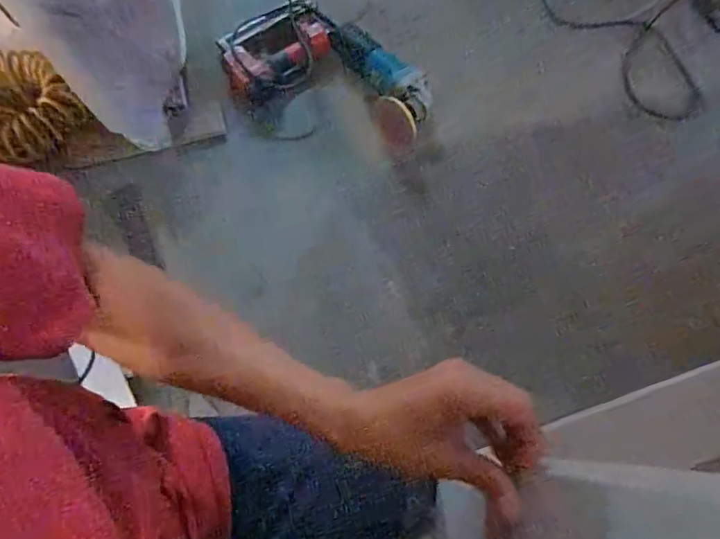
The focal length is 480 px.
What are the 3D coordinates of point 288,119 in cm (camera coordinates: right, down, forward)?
(-13.3, -27.8, 88.1)

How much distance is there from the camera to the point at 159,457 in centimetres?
42.3

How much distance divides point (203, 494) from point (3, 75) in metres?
0.823

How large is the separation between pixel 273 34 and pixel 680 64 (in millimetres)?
821

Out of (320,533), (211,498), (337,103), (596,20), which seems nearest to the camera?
(211,498)

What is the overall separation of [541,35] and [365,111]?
382mm

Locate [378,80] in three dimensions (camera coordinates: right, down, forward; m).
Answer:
(0.032, -0.334, 0.837)

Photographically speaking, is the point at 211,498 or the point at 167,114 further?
the point at 167,114

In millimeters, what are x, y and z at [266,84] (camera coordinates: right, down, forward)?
(-176, -350, 897)

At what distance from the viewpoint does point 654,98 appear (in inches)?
37.22

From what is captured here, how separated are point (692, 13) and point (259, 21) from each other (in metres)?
0.846

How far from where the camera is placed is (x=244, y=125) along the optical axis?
35.87 inches

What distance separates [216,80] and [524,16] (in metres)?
0.608

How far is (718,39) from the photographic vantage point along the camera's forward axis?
0.944m

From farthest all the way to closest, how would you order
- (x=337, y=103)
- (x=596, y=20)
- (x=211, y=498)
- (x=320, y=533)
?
(x=596, y=20) → (x=337, y=103) → (x=320, y=533) → (x=211, y=498)

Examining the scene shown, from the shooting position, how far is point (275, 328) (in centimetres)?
101.8

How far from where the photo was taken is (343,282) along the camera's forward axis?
3.303 feet

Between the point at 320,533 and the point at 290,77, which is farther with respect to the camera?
the point at 290,77

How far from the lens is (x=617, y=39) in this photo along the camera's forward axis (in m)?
0.928

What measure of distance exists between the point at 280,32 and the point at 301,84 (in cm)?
10.4

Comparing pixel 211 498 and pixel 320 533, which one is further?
pixel 320 533

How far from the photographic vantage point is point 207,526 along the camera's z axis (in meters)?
0.425

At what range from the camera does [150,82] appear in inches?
34.67
